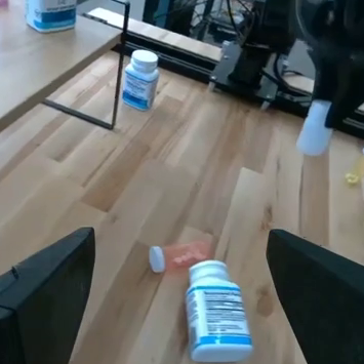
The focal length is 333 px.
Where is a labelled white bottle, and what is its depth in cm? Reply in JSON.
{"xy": [217, 309], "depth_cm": 29.0}
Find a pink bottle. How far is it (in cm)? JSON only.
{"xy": [182, 252], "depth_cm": 35.9}
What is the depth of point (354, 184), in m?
0.511
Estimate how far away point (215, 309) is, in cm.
29.0
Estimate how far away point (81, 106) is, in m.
0.525
